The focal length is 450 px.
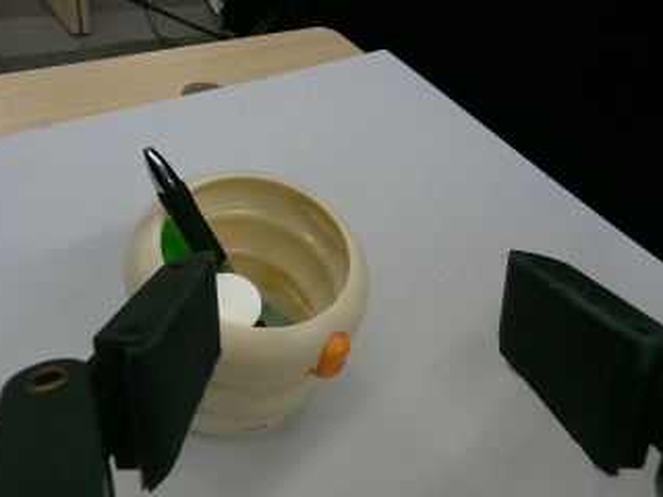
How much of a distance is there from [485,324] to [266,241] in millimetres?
185

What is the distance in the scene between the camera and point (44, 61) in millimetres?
1368

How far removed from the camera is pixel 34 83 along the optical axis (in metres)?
0.367

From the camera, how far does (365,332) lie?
0.952ft

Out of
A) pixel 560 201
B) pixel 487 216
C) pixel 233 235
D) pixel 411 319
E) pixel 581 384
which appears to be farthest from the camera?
pixel 560 201

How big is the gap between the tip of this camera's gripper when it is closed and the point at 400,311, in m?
0.204

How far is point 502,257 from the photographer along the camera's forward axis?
0.377m

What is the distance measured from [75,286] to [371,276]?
187 mm

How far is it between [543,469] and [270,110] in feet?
1.131

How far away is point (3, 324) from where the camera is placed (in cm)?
22.6

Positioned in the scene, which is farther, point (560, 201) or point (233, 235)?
point (560, 201)

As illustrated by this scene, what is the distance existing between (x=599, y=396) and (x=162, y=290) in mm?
76

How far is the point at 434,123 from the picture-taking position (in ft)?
1.570

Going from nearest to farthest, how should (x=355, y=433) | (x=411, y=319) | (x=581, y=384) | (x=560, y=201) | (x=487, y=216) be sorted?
(x=581, y=384) < (x=355, y=433) < (x=411, y=319) < (x=487, y=216) < (x=560, y=201)

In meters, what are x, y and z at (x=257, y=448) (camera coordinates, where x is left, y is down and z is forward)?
(0.037, 0.102, 0.226)

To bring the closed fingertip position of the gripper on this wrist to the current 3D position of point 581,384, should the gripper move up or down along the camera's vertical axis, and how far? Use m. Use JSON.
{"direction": "down", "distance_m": 0.017}

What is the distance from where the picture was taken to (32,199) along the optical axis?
0.276m

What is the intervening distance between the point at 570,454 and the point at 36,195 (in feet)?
1.225

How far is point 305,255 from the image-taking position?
8.85 inches

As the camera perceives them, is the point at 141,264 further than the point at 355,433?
No

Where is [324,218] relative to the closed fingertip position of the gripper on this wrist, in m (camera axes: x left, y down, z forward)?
(0.012, -0.020, 0.096)

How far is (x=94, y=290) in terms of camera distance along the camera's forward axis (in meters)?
0.252

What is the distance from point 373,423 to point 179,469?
106 millimetres

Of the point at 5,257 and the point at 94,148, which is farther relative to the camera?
the point at 94,148

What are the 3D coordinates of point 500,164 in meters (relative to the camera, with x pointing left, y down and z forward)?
(-0.174, -0.087, 0.466)

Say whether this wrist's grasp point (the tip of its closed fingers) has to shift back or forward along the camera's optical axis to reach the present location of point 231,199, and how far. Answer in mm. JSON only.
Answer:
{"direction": "forward", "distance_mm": 96}

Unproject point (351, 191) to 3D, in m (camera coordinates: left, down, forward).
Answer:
(-0.016, -0.047, 0.372)
